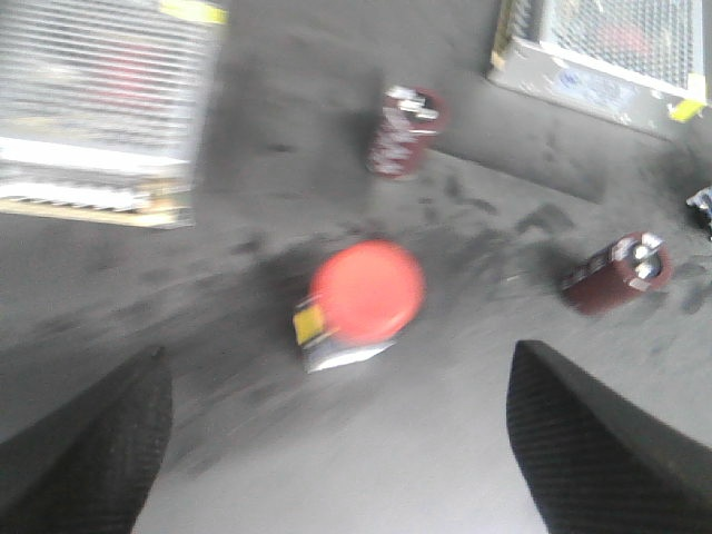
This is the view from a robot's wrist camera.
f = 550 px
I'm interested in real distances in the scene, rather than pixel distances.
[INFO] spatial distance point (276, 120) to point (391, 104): 77 millimeters
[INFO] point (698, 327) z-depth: 313 millimeters
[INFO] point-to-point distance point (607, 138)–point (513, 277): 125 millimeters
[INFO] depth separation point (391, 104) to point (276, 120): 43 millimeters
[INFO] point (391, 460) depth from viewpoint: 260 millimeters
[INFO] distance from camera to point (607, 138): 357 millimeters
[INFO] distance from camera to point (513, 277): 307 millimeters
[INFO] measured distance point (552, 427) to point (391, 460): 178 millimeters
